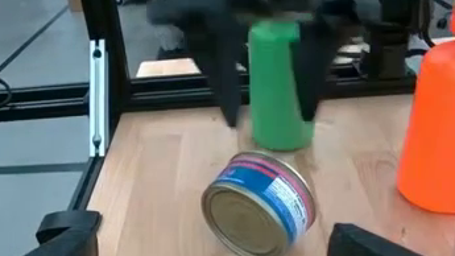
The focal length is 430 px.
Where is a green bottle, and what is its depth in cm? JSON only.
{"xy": [280, 99], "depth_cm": 44.7}
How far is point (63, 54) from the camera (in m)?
3.179
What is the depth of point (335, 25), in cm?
32.4
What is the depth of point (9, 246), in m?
1.591
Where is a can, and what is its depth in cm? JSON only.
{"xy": [260, 206], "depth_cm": 31.2}
